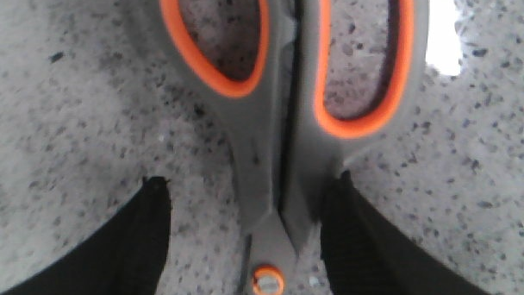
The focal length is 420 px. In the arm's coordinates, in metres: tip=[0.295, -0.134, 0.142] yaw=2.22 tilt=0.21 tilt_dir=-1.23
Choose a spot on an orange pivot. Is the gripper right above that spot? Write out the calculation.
Orange pivot: at (267, 281)
Where the gripper would land: (256, 183)
Error right in the picture ≈ 0.005 m
Error up in the picture ≈ -0.033 m
Picture right, in the arm's axes = (cos(yaw), sin(yaw)) = (cos(2.22), sin(2.22)) = (-0.605, 0.797)
Picture up, in the arm's axes = (-sin(yaw), cos(yaw)) = (-0.797, -0.605)
Move = error right × picture right + error up × picture up = 0.005 × (-0.605, 0.797) + (-0.033) × (-0.797, -0.605) = (0.023, 0.024) m
Goal = tip + move = (0.295, -0.134) + (0.023, 0.024) = (0.318, -0.110) m
Distance to move = √(0.023² + 0.024²) = 0.033 m
Lined up (within 0.02 m)? 0.033 ≥ 0.02, so no
